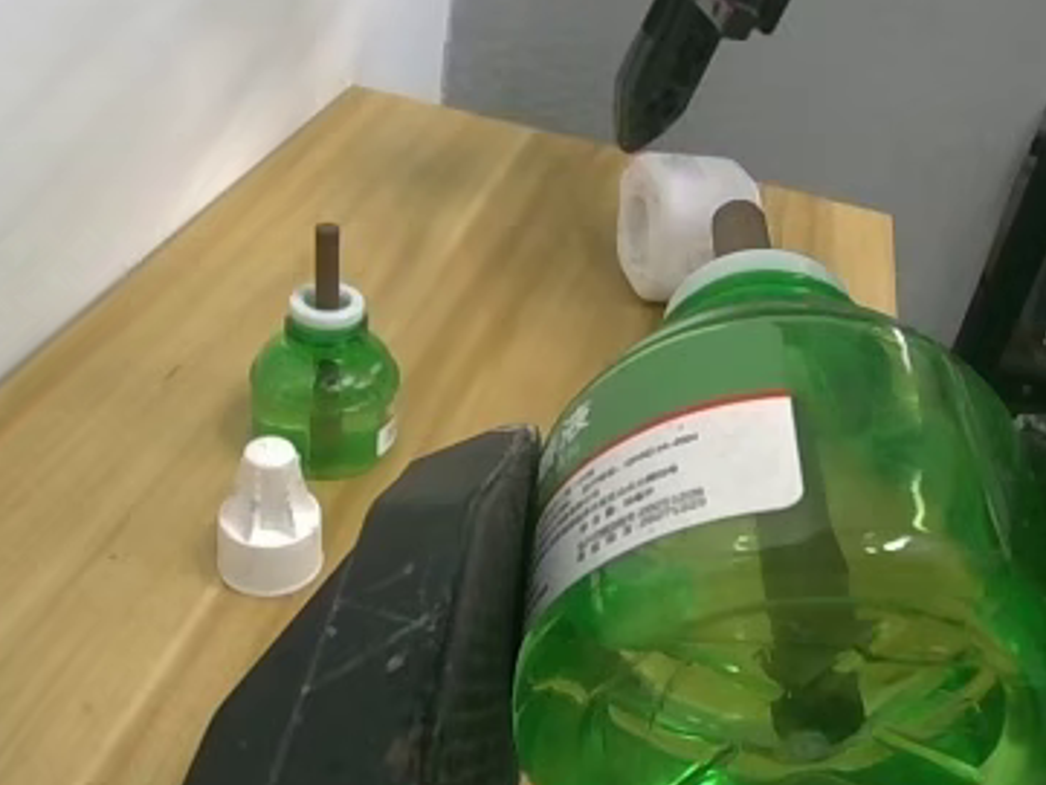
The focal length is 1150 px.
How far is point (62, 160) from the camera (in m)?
0.364
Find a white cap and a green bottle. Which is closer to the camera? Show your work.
White cap: at (270, 551), depth ≈ 29.5 cm
Green bottle: at (806, 661), depth ≈ 7.6 cm
Comparison: 7.6 < 29.5
Answer: green bottle
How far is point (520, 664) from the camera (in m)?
0.080
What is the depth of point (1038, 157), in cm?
102.1
